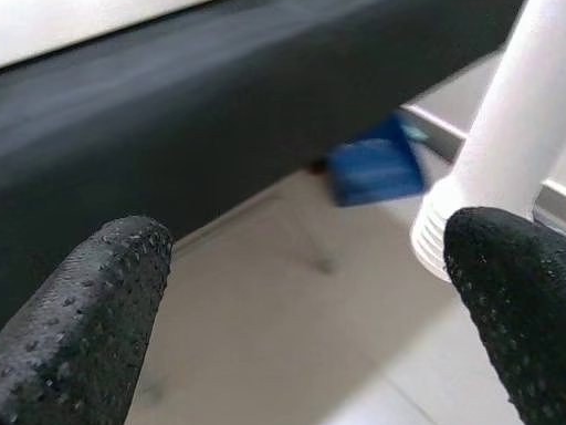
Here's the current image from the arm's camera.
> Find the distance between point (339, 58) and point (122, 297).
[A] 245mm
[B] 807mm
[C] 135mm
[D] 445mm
[A]
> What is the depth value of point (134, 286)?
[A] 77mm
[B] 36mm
[A]
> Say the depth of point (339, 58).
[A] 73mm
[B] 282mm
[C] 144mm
[B]
